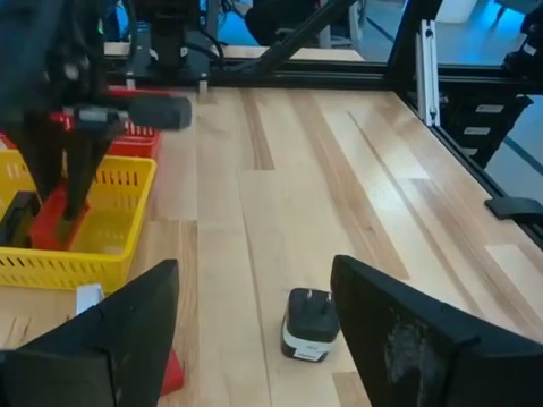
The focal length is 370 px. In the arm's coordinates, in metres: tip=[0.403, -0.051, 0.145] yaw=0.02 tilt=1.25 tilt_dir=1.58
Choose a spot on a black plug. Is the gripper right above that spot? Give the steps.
Black plug: at (310, 327)
Spot straight below the gripper: below the picture
Error right in the picture ≈ 0.046 m
Error up in the picture ≈ 0.056 m
Picture right, in the arm's axes = (cos(yaw), sin(yaw)) = (cos(0.02), sin(0.02)) = (1.000, 0.020)
Picture up, in the arm's axes = (-sin(yaw), cos(yaw)) = (-0.020, 1.000)
Move = error right × picture right + error up × picture up = 0.046 × (1.000, 0.020) + 0.056 × (-0.020, 1.000) = (0.045, 0.057) m
Target = tip + move = (0.403, -0.051) + (0.045, 0.057) = (0.448, 0.006) m
Distance to move = √(0.045² + 0.057²) = 0.073 m
Lined up (within 0.02 m)? 0.073 ≥ 0.02, so no
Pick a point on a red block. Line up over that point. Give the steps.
Red block: at (176, 383)
Spot straight below the gripper: below the picture
Error right in the picture ≈ -0.035 m
Error up in the picture ≈ 0.033 m
Picture right, in the arm's axes = (cos(yaw), sin(yaw)) = (cos(0.02), sin(0.02)) = (1.000, 0.020)
Picture up, in the arm's axes = (-sin(yaw), cos(yaw)) = (-0.020, 1.000)
Move = error right × picture right + error up × picture up = -0.035 × (1.000, 0.020) + 0.033 × (-0.020, 1.000) = (-0.036, 0.032) m
Target = tip + move = (0.403, -0.051) + (-0.036, 0.032) = (0.367, -0.019) m
Distance to move = √((-0.036)² + 0.032²) = 0.048 m
Lined up already (within 0.02 m)? 0.048 ≥ 0.02, so no
